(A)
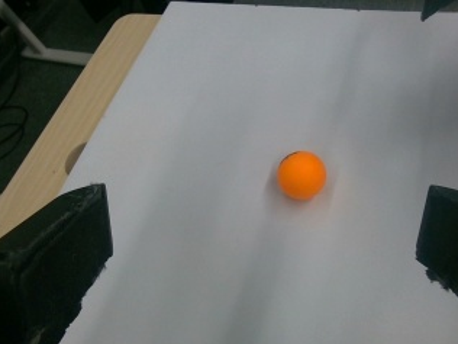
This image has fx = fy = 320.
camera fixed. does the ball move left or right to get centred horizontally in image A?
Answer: Left.
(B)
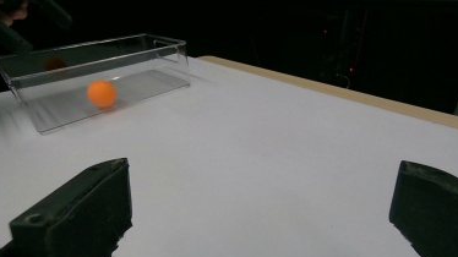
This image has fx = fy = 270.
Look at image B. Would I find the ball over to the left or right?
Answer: Left.
